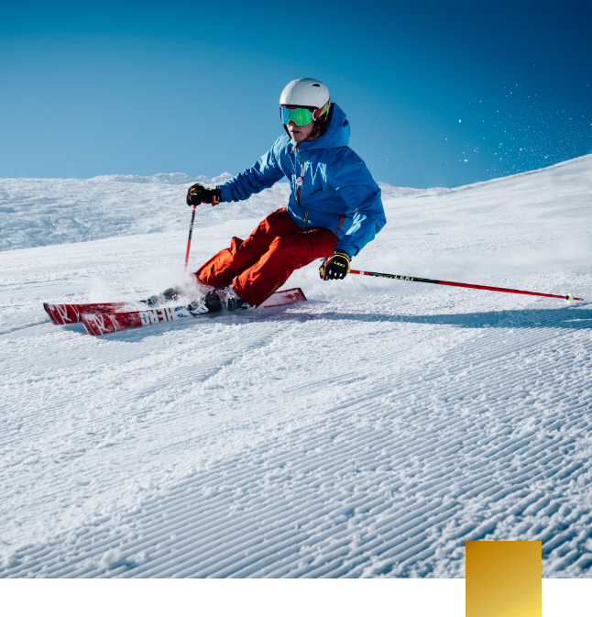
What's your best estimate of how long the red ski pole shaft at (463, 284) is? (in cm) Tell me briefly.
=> My estimate is 109 centimeters.
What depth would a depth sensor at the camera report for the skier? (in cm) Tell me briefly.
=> 284 centimeters.
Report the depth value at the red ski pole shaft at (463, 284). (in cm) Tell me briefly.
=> Its depth is about 261 centimeters.
